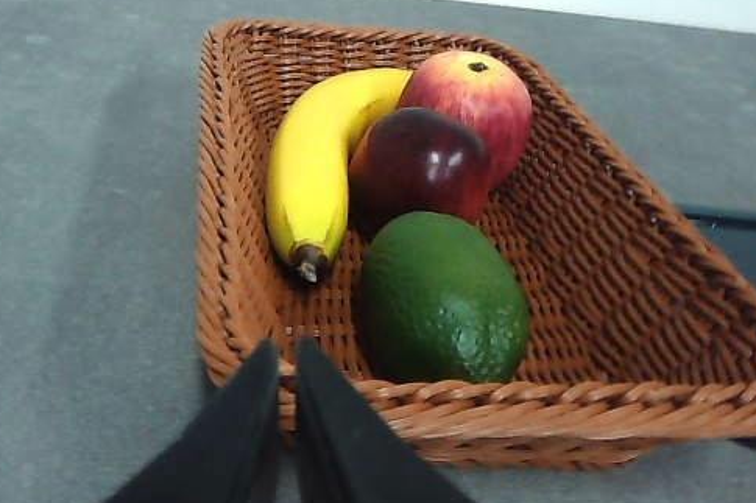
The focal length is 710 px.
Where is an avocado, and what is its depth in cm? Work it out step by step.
Pixel: (446, 299)
Endpoints: (356, 294), (524, 298)
Apparent size = sqrt((524 - 356)^2 + (298 - 294)^2) = 168 px
Physical size: about 6.0 cm
Depth = focal length * physical size / apparent size = 710 * 6.0 / 168 = 25.4 cm
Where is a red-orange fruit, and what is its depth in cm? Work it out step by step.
Pixel: (474, 95)
Endpoints: (427, 61), (523, 150)
Apparent size = sqrt((523 - 427)^2 + (150 - 61)^2) = 131 px
Physical size: about 6.5 cm
Depth = focal length * physical size / apparent size = 710 * 6.5 / 131 = 35.2 cm
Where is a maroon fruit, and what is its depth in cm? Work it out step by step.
Pixel: (420, 165)
Endpoints: (349, 176), (489, 157)
Apparent size = sqrt((489 - 349)^2 + (176 - 157)^2) = 141 px
Physical size: about 6.1 cm
Depth = focal length * physical size / apparent size = 710 * 6.1 / 141 = 30.7 cm
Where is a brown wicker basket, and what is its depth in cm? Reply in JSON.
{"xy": [247, 330], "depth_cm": 20.9}
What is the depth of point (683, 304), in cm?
26.6
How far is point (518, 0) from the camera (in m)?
0.708
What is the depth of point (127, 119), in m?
0.422
